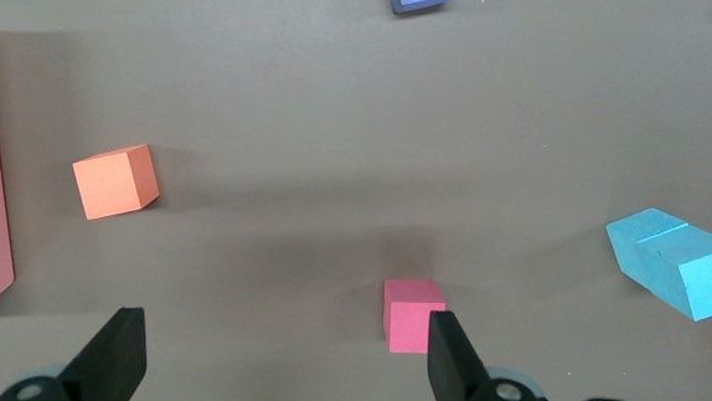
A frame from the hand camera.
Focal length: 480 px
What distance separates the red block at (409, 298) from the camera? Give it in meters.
0.524 meters

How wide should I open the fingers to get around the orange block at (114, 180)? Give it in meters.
0.079 meters

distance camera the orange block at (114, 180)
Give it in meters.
0.496 meters

